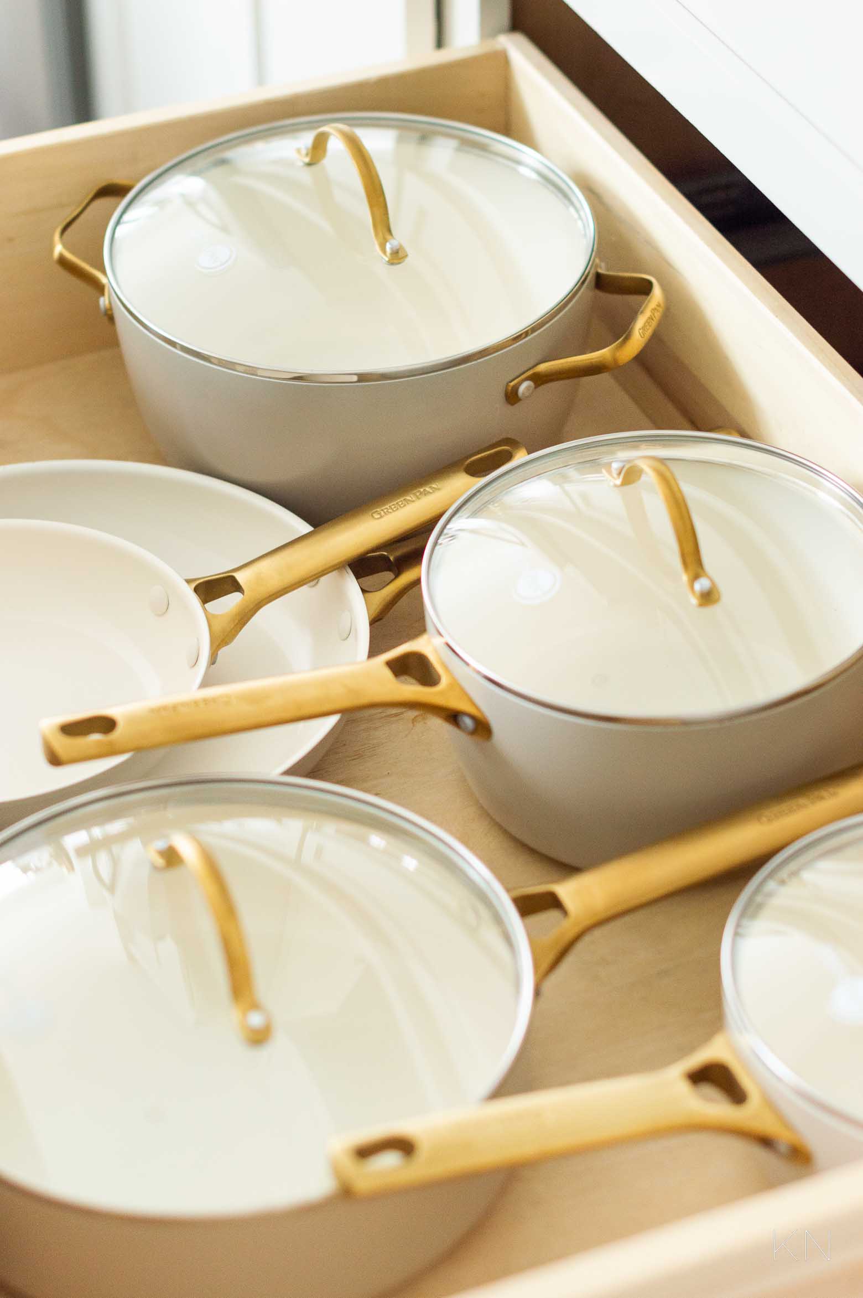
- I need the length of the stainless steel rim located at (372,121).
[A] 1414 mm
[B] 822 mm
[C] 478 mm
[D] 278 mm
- [D]
